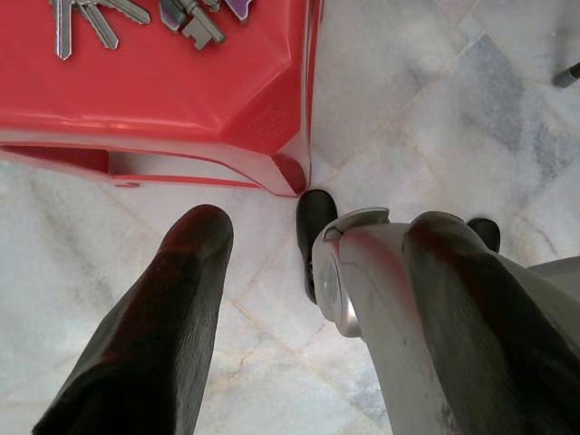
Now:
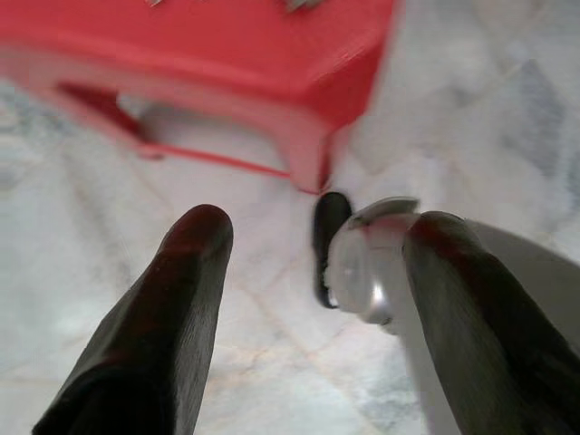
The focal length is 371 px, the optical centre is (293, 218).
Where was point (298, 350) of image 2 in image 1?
[283, 349]
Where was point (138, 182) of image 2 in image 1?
[105, 201]
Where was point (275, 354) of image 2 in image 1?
[261, 355]
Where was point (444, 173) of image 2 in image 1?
[409, 159]
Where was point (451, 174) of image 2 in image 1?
[416, 159]
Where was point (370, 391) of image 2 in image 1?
[358, 382]
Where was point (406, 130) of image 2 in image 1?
[366, 120]
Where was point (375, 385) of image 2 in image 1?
[363, 376]
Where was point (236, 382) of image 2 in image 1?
[226, 387]
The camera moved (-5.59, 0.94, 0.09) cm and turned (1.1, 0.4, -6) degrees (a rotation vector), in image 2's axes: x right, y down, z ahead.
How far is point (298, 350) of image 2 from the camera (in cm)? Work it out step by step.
In image 1: (283, 349)
Lens distortion: small
With the camera's turn undone = (283, 349) rotated by (-1.1, -0.4, 6) degrees = (266, 355)
Disparity in x = 266 - 298 = -32 px
Pixels from centre = 266 - 293 = -27 px
Depth = (focal length · move right - pixels from centre · move ahead) / disparity = (371 · (-5.59) - (-27) · 0.09) / (-32) = (-2073.89 - (-2.43)) / (-32) = -2071.46 / (-32) = 64.7 cm
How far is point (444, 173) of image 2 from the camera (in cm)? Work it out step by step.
In image 1: (409, 159)
Lens distortion: small
With the camera's turn undone = (409, 159) rotated by (-1.1, -0.4, 6) degrees = (411, 179)
Disparity in x = 411 - 444 = -33 px
Pixels from centre = 411 - 293 = 118 px
Depth = (focal length · move right - pixels from centre · move ahead) / disparity = (371 · (-5.59) - 118 · 0.09) / (-33) = (-2073.89 - 10.62) / (-33) = -2084.51 / (-33) = 63.2 cm
